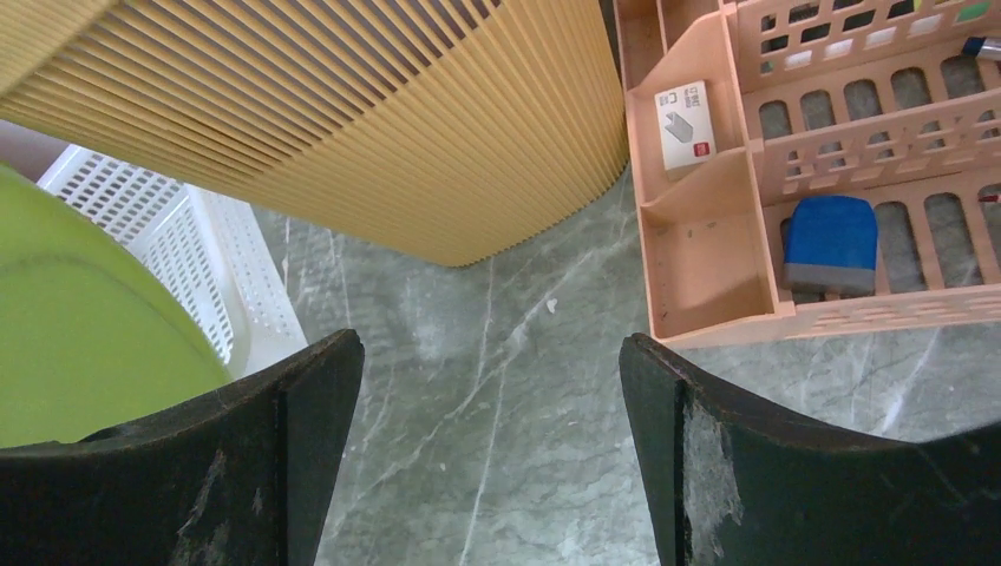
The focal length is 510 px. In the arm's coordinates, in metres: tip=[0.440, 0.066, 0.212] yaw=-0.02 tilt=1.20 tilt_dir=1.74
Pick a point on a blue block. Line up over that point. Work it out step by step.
Blue block: pixel (832, 241)
Going straight down, the gripper lands at: (635, 391)
Error right in the picture: about 0.117 m
Error up in the picture: about 0.075 m
Picture right, in the arm's axes = (cos(yaw), sin(yaw)) = (cos(-0.02), sin(-0.02)) = (1.000, -0.020)
Picture up, in the arm's axes = (-sin(yaw), cos(yaw)) = (0.020, 1.000)
Move = error right * picture right + error up * picture up = 0.117 * (1.000, -0.020) + 0.075 * (0.020, 1.000) = (0.119, 0.073) m
Target = tip + move = (0.440, 0.066) + (0.119, 0.073) = (0.559, 0.139) m
Length of the move = sqrt(0.119^2 + 0.073^2) = 0.140 m
Already lined up (within 0.02 m)? 0.140 >= 0.02, so no
